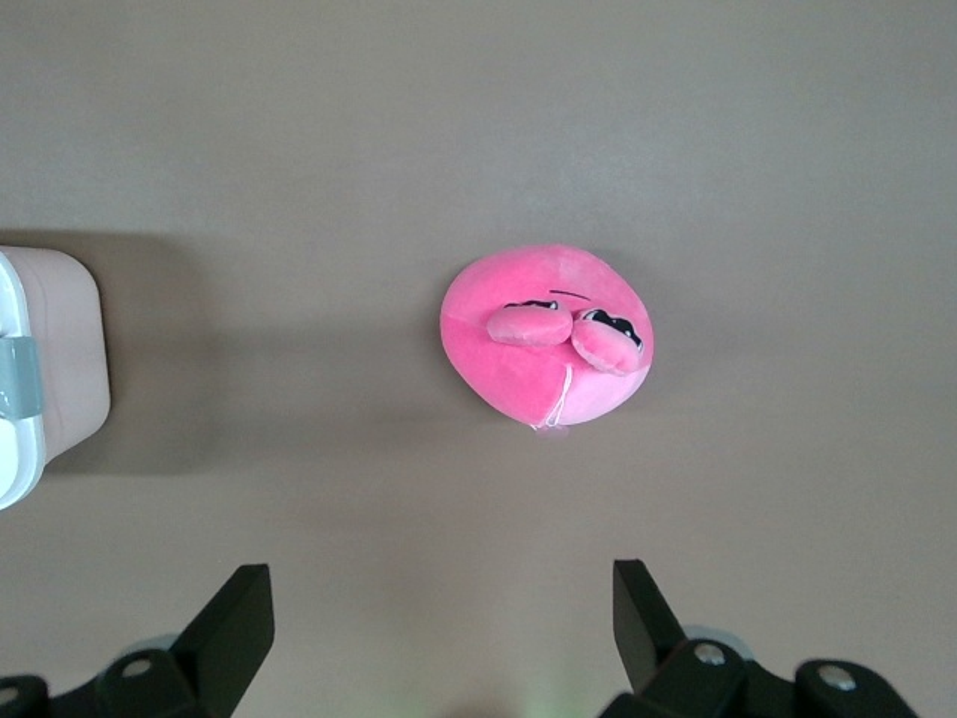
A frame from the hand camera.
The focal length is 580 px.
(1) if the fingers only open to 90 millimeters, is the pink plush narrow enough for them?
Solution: no
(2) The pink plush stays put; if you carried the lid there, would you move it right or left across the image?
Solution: right
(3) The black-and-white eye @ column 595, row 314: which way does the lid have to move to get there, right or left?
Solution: right
